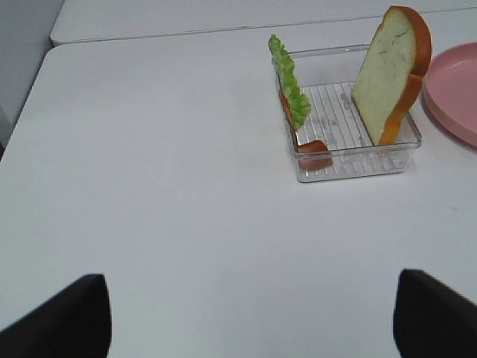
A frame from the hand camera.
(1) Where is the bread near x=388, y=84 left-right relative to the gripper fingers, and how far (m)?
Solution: Right 0.154 m
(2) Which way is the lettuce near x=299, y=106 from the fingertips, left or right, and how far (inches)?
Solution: Right 2.4 in
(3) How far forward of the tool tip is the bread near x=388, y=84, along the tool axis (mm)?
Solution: 371 mm
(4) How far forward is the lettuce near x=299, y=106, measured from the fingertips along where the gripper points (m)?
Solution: 0.392 m
